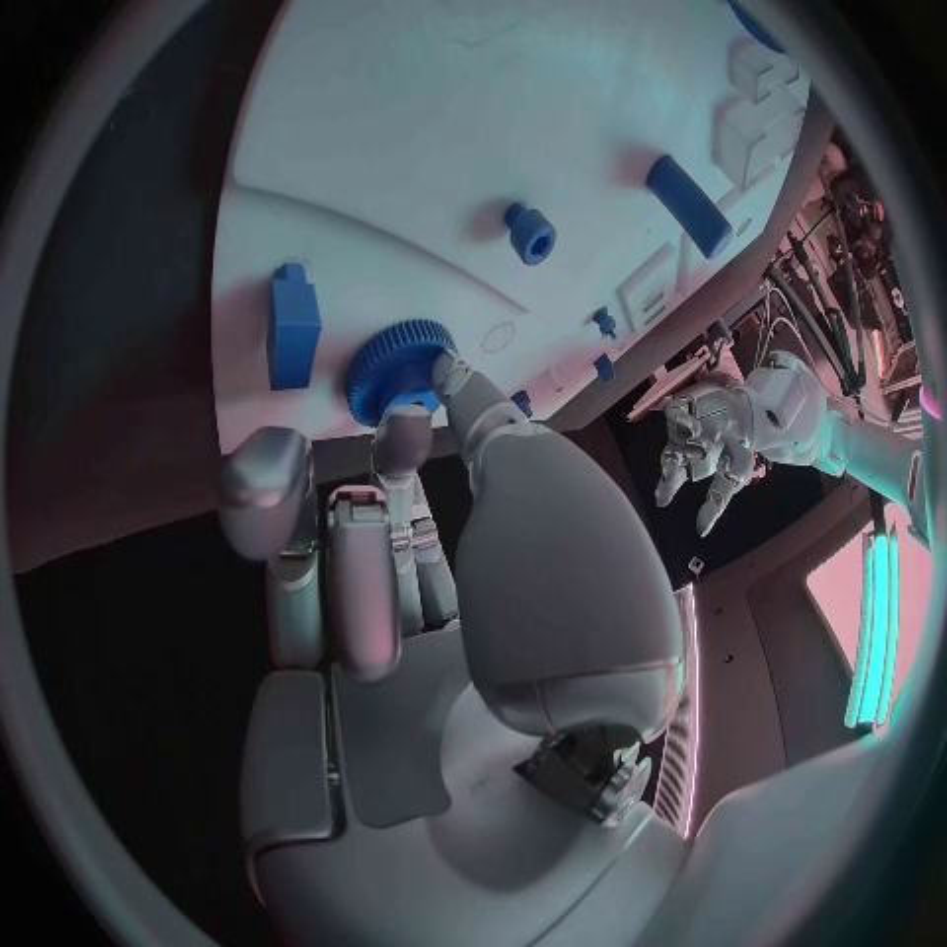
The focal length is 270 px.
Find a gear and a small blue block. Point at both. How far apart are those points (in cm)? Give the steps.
Gear: at (399, 364), depth: about 11.2 cm
Small blue block: at (294, 326), depth: about 5.4 cm
Offset in the image plane: about 1.6 cm
Depth offset = 11.2 - 5.4 = 5.8 cm
Distance = sqrt(offset in the image plane^2 + depth offset^2) = sqrt(1.6^2 + 5.8^2) = 6.0 cm
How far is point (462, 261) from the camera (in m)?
0.08
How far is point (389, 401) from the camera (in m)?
0.12
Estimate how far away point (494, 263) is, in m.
0.09
